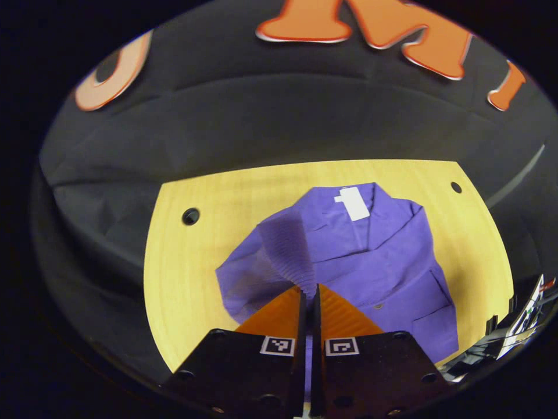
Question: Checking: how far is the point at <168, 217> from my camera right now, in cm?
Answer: 46.4 cm.

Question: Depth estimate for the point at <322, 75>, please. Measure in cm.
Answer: 20.9 cm.

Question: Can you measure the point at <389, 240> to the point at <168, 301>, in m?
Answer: 0.531 m.

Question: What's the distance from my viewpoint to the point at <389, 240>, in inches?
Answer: 13.4 in.

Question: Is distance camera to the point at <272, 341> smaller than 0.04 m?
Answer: No.

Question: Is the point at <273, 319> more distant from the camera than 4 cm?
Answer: Yes.

